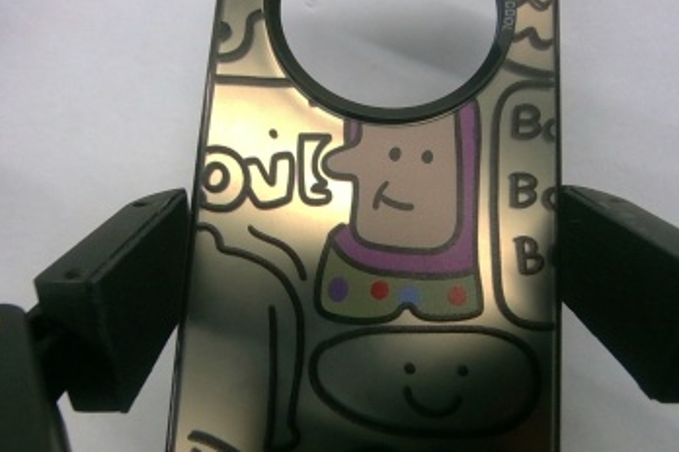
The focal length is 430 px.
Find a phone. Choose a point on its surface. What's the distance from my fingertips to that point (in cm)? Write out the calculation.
Where the fingertips would meet: at (374, 242), depth: about 11.2 cm
Phone: at (367, 338), depth: about 7.8 cm
Ahead = object depth - fingertip depth = 7.8 - 11.2 = -3.4 cm
Right of the fingertips: about -0.4 cm
Down from the fingertips: about 1.6 cm
Straight-line distance = sqrt(ahead^2 + right^2 + down^2) = sqrt((-3.4)^2 + (-0.4)^2 + 1.6^2) = 3.8 cm
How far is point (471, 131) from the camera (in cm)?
8.2
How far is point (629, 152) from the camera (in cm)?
12.5
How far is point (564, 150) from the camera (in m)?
0.129
